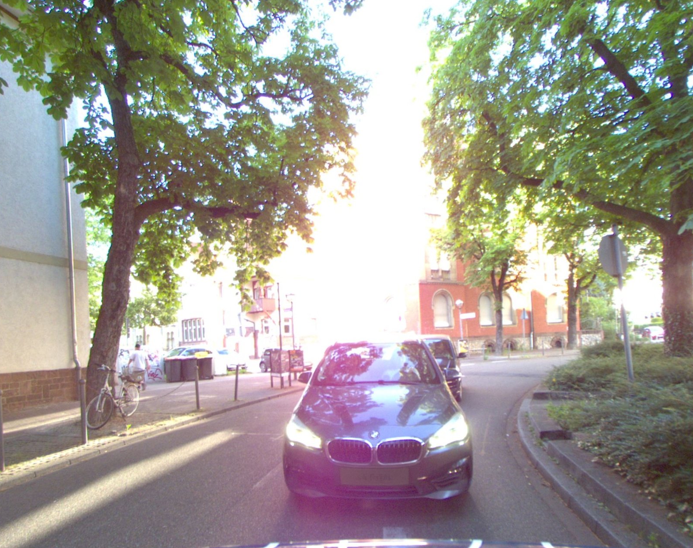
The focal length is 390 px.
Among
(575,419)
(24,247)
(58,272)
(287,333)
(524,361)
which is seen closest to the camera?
(575,419)

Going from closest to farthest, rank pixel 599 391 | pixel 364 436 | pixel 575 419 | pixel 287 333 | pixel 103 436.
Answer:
pixel 364 436, pixel 575 419, pixel 103 436, pixel 599 391, pixel 287 333

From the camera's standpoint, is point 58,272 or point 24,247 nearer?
point 24,247

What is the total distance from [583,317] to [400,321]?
21.7 m

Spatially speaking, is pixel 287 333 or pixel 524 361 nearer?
pixel 524 361

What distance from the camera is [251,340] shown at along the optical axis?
42.6m

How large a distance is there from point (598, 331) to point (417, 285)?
1702cm

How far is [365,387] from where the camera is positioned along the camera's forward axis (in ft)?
17.0

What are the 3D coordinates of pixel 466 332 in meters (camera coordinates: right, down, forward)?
(8.86, 4.28, 28.56)

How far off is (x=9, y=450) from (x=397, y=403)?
6.80 meters

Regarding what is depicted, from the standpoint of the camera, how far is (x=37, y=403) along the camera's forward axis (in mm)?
9651

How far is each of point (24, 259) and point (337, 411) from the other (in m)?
10.4

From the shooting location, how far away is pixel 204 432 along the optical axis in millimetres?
7281

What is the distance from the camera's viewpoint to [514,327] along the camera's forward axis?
30.7 m

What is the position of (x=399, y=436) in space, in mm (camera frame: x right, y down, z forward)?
(467, 1385, 3212)

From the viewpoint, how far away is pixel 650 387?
494cm

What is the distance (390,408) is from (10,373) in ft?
33.8

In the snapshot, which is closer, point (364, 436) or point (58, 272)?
point (364, 436)

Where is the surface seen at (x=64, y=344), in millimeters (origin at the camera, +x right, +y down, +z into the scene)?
(-7710, 1930, 10634)

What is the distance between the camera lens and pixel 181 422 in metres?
8.05

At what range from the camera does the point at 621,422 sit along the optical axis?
3.93 meters

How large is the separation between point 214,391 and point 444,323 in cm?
1863

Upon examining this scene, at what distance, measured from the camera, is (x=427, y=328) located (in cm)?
2672
